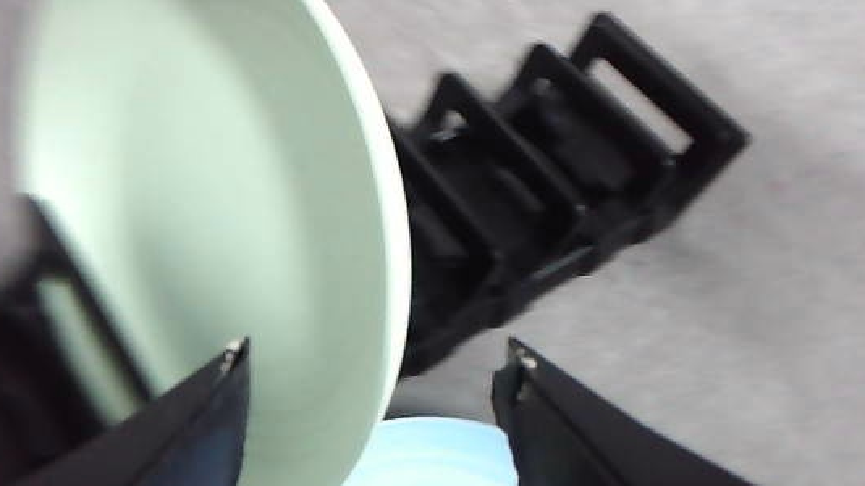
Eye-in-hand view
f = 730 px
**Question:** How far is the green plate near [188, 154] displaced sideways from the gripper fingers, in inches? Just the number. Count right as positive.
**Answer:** -2.7

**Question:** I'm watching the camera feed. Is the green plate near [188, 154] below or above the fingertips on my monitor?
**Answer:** above

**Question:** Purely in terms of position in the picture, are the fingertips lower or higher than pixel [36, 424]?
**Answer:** higher

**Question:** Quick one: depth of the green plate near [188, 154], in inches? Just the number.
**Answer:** 10.5

